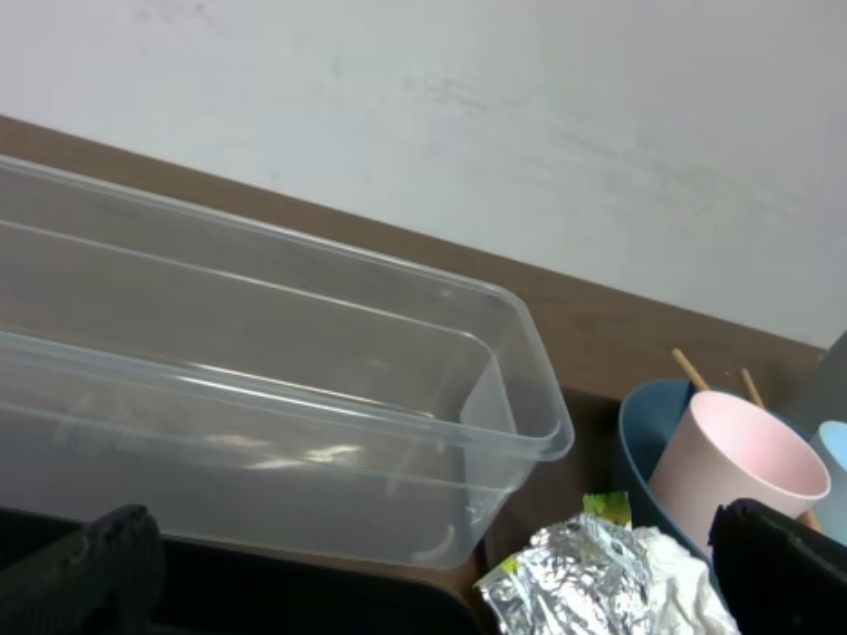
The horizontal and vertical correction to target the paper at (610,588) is 8.0 cm to the right and 14.8 cm down.
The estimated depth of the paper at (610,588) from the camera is 26.2 cm.
